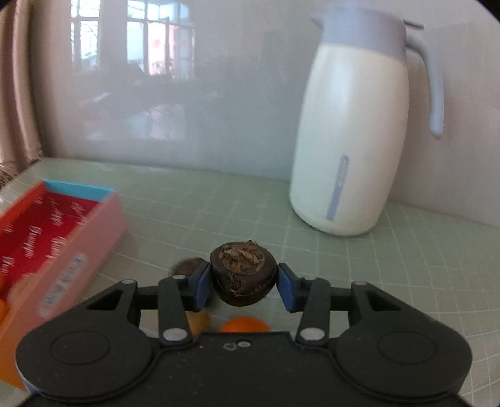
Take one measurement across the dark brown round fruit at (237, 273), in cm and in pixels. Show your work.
Physical size ≈ 3.5 cm
Endpoints: (211, 277), (278, 269)
Size in pixels = √((278 - 211)² + (277 - 269)²) = 67 px
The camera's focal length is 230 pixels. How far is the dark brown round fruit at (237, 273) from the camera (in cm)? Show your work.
Depth = focal length · physical size / size in pixels = 230 · 3.5 / 67 = 12.0 cm
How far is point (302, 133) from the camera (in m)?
0.25
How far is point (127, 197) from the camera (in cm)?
32.5
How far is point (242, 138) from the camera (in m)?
0.37
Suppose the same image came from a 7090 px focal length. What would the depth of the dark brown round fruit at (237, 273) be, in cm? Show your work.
Depth = focal length · physical size / size in pixels = 7090 · 3.5 / 67 = 370.4 cm
